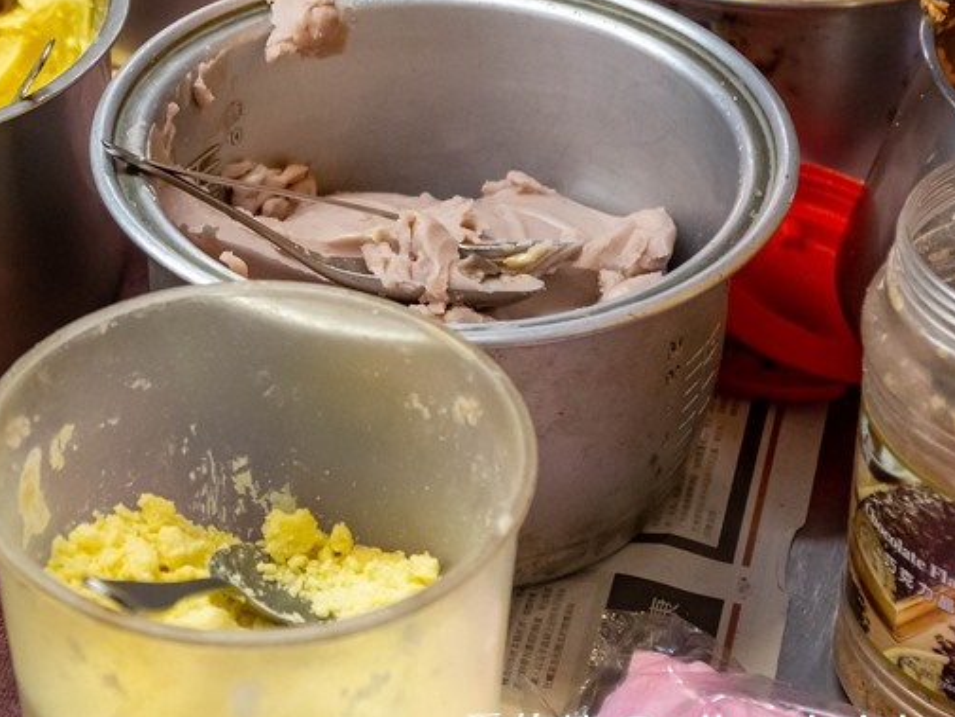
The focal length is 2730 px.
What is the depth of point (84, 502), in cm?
86.3
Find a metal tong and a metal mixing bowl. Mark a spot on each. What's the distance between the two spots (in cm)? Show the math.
Metal tong: pixel (318, 258), depth ~ 96.9 cm
Metal mixing bowl: pixel (473, 127), depth ~ 106.1 cm
Offset across the image ~ 8.2 cm
Depth offset = 106.1 - 96.9 = 9.2 cm
Straight-line distance = sqrt(offset across the image**2 + depth offset**2) = sqrt(8.2**2 + 9.2**2) = 12.3 cm
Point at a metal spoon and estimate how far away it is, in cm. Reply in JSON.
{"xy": [218, 577], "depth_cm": 83.7}
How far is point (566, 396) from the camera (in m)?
0.878
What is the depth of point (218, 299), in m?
0.851
